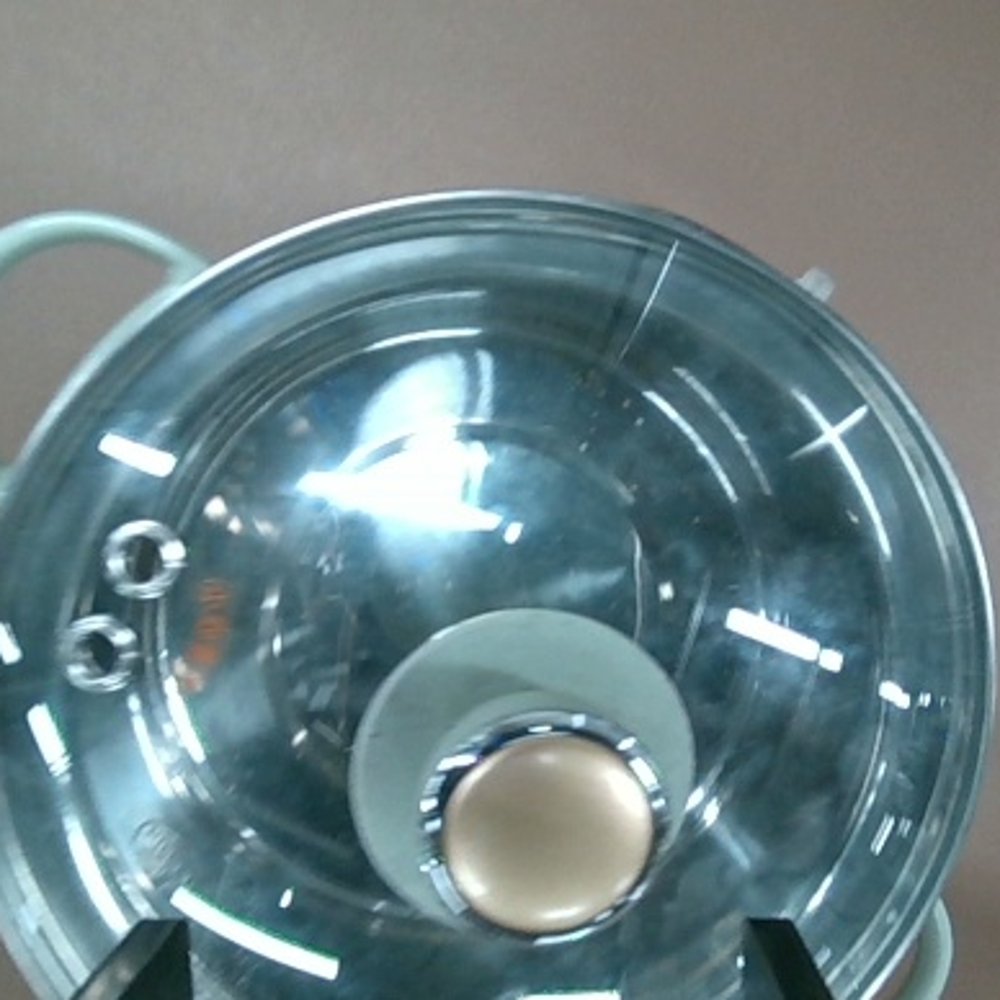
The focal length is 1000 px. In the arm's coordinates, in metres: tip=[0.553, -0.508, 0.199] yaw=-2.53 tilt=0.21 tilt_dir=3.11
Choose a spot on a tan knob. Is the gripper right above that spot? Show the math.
Tan knob: pixel (545, 836)
Going straight down, the gripper lands at: (463, 917)
Error right in the image ≈ 0.015 m
Error up in the image ≈ 0.014 m
Image right, in the arm's axes = (cos(yaw), sin(yaw)) = (cos(-2.53), sin(-2.53)) = (-0.819, -0.574)
Image up, in the arm's axes = (-sin(yaw), cos(yaw)) = (0.574, -0.819)
Move = error right × image right + error up × image up = 0.015 × (-0.819, -0.574) + 0.014 × (0.574, -0.819) = (-0.004, -0.020) m
New position = tip + move = (0.553, -0.508) + (-0.004, -0.020) = (0.549, -0.528) m
Length of the move = √((-0.004)² + (-0.020)²) = 0.02040 m
Lined up (within 0.02 m)? 0.02040 ≥ 0.02, so no
